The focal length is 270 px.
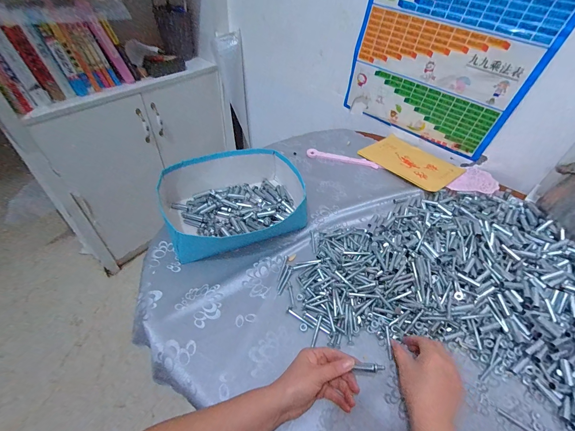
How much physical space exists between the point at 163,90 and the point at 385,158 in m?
0.90

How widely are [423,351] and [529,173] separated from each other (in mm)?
638

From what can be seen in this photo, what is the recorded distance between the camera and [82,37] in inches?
34.38

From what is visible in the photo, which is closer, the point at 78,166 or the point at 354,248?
the point at 354,248

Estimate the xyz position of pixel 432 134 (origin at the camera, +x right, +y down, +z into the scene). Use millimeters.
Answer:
(453, -251, 852)

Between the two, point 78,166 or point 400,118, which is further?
point 78,166

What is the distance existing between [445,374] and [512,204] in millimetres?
517

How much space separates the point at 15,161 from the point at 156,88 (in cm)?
56.0

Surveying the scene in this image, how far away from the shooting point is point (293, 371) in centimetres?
38.2

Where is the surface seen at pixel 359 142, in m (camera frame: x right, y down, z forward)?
(0.240, -0.244, 0.910)

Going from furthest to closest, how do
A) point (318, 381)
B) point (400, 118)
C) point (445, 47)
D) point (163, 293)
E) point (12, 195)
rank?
point (12, 195) > point (400, 118) > point (445, 47) > point (163, 293) > point (318, 381)

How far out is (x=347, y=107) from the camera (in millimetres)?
999

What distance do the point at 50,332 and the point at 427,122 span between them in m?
1.66

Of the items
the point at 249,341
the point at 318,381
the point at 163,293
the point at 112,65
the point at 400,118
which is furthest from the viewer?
the point at 112,65

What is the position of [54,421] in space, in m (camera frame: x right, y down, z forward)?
(-0.807, 0.716, 0.948)

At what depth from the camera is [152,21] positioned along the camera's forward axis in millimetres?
1126

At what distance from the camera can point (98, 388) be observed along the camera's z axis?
1026mm

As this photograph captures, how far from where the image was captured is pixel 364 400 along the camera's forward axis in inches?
16.07

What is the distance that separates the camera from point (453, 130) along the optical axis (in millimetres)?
807

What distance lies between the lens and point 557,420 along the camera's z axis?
1.309 feet

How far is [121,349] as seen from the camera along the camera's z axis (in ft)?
3.70

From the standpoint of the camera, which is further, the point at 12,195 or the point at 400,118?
the point at 12,195

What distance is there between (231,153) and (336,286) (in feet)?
1.30
